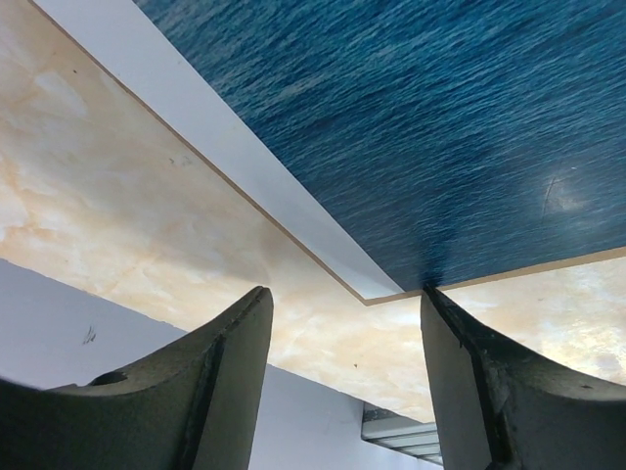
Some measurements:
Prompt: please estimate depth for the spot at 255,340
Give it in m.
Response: 0.119 m.

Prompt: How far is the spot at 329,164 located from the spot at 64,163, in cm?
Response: 7.5 cm.

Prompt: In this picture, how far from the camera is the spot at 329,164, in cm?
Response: 10.4 cm.

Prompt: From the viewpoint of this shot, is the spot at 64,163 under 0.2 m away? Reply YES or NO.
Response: YES.

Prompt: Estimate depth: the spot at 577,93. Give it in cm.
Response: 7.8 cm.

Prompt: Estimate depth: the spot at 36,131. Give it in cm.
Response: 11.3 cm.

